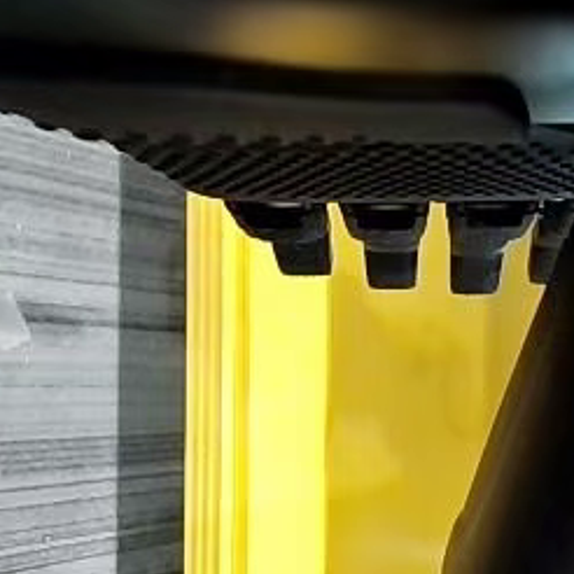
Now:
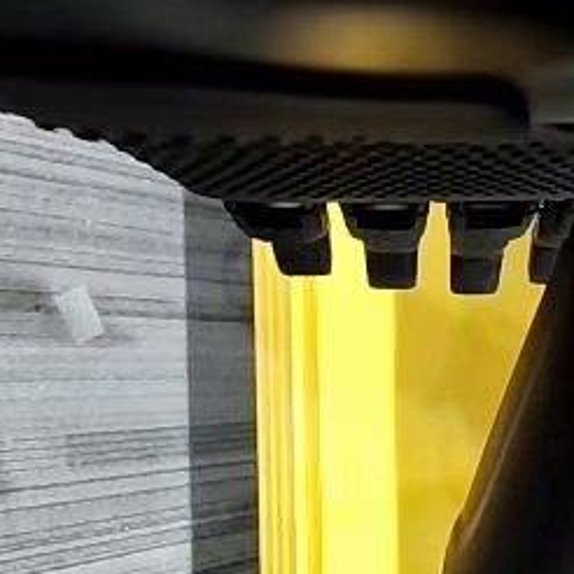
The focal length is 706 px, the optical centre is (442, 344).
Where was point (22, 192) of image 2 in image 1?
out of view
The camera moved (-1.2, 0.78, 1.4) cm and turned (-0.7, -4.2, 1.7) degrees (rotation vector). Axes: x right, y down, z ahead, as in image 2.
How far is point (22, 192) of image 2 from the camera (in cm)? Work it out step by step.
Match in image 1: out of view, so can't triangulate
Depth by eye ≈ 52.9 cm
